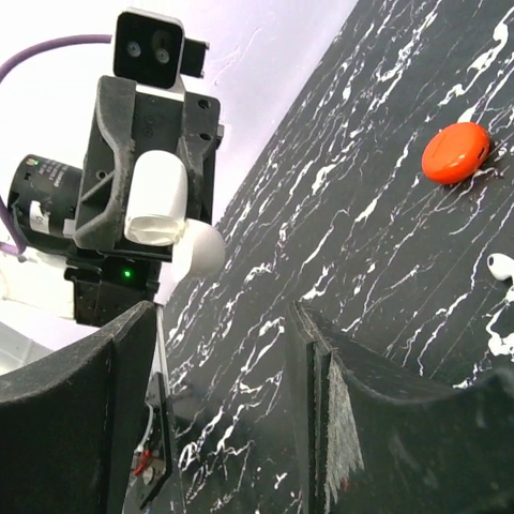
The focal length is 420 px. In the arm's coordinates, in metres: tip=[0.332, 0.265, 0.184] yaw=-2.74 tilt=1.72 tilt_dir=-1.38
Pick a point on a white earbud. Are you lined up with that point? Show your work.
White earbud: pixel (504, 268)
Spot straight below the gripper: (491, 453)
Offset right in the image ≈ 0.063 m
Offset up in the image ≈ 0.079 m
Image right, in the arm's axes = (cos(yaw), sin(yaw)) = (cos(-2.74), sin(-2.74)) = (-0.920, -0.391)
Image up, in the arm's axes = (-sin(yaw), cos(yaw)) = (0.391, -0.920)
Move = offset right × image right + offset up × image up = 0.063 × (-0.920, -0.391) + 0.079 × (0.391, -0.920) = (-0.027, -0.097) m
Target = tip + move = (0.332, 0.265) + (-0.027, -0.097) = (0.305, 0.168) m
Distance to move = √((-0.027)² + (-0.097)²) = 0.101 m
Lined up (within 0.02 m)? 0.101 ≥ 0.02, so no
